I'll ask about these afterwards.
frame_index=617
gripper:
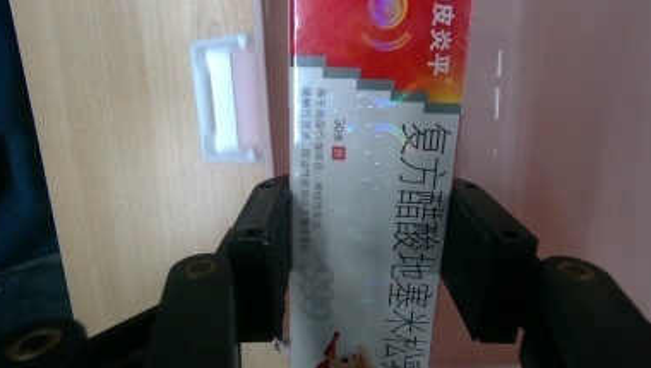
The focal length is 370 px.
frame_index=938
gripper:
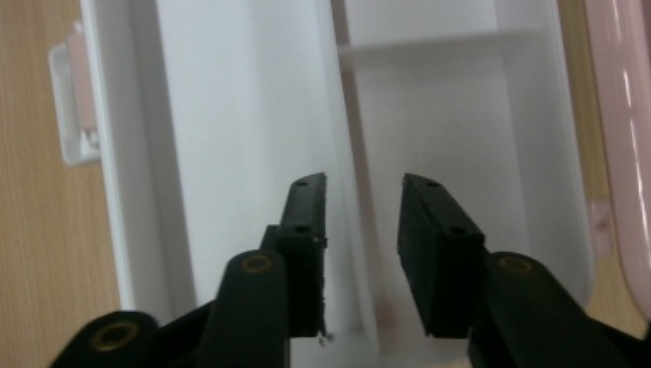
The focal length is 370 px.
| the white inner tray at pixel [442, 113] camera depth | 14.8 cm |
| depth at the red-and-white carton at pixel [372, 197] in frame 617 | 9.2 cm |
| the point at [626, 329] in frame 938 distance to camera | 26.7 cm |
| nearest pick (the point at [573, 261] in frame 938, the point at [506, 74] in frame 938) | the point at [573, 261] in frame 938 |
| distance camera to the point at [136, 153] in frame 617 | 25.2 cm |
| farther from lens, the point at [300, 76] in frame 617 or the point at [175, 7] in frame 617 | the point at [175, 7] in frame 617 |
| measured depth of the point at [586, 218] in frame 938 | 12.4 cm |
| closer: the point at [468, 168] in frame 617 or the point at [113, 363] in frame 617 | the point at [113, 363] in frame 617 |
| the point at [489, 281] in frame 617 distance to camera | 7.3 cm |
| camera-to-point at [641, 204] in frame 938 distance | 11.6 cm |
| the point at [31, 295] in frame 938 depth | 23.8 cm |
